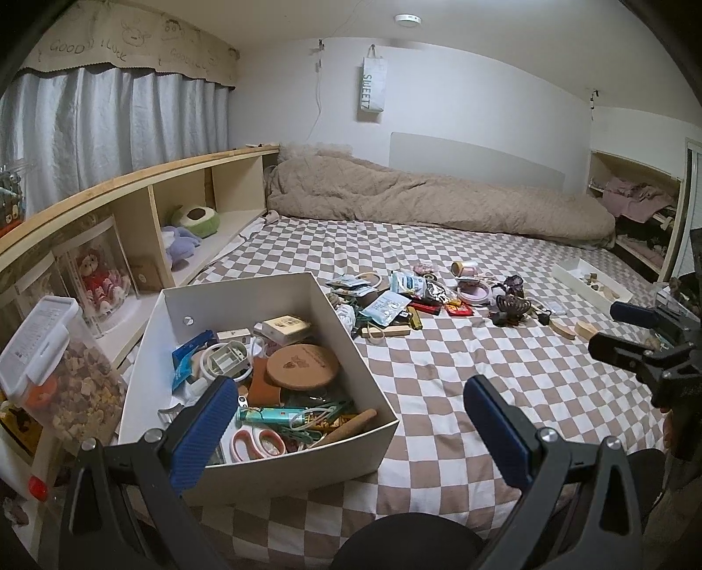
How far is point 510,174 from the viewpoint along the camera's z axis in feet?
4.064

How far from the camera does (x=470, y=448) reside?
298 millimetres

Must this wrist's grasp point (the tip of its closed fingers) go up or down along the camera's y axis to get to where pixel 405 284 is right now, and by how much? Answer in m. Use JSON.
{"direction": "up", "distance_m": 0.075}

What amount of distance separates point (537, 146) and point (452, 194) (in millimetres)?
777

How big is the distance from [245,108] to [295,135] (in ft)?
1.141

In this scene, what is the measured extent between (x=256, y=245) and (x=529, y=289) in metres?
0.881

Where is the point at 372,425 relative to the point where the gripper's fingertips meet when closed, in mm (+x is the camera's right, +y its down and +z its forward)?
(26, 97, 132)

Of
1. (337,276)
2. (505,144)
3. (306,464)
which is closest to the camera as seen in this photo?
(306,464)

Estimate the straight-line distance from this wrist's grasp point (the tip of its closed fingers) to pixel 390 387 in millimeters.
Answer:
297

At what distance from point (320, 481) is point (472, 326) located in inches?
17.70

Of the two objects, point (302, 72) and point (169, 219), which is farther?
point (302, 72)

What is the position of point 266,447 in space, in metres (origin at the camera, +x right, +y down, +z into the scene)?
(-0.095, 0.169, 0.268)

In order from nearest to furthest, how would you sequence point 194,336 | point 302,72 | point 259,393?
point 259,393 → point 194,336 → point 302,72

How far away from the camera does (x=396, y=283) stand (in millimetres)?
649

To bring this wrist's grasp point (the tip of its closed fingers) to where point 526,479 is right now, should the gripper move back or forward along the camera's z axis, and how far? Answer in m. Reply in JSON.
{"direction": "back", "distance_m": 0.077}

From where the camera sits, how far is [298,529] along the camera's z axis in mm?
211

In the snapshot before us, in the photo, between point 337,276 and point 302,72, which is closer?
point 337,276

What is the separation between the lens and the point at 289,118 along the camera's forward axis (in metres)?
1.162

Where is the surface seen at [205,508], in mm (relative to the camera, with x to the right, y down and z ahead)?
(-163, 238, 207)

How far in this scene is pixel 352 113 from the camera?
1.149m

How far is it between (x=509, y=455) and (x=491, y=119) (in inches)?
64.65

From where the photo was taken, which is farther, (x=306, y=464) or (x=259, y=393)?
(x=259, y=393)

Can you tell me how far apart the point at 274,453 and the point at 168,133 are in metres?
1.099

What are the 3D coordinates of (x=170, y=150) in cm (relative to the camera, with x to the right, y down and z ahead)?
(-68.2, -57.9, 74.4)

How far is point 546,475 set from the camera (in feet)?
0.150

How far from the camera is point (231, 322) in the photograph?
0.445 metres

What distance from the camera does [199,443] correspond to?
74 millimetres
